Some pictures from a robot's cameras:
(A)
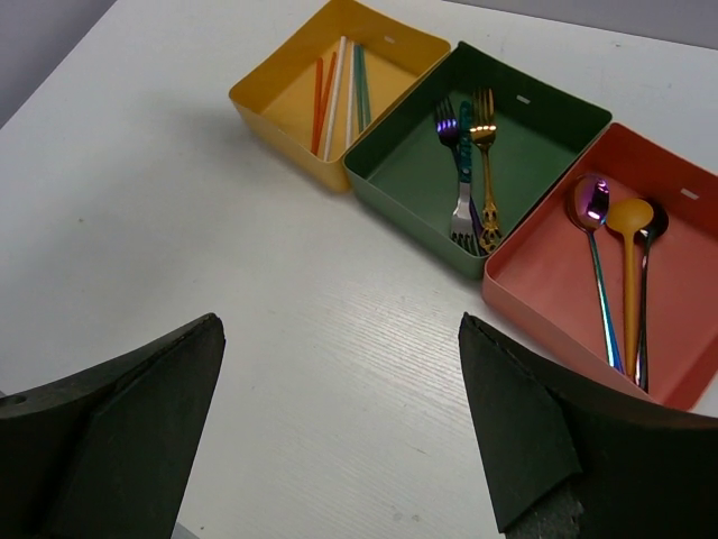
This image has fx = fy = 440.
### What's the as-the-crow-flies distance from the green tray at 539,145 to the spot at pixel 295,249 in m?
Roughly 0.293 m

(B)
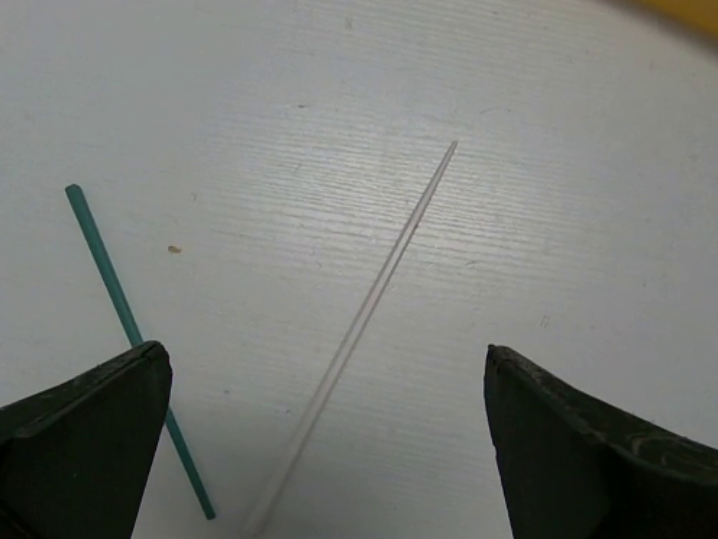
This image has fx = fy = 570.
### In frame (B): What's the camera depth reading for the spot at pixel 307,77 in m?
Roughly 0.307 m

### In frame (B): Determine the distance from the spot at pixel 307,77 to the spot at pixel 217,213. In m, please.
Roughly 0.087 m

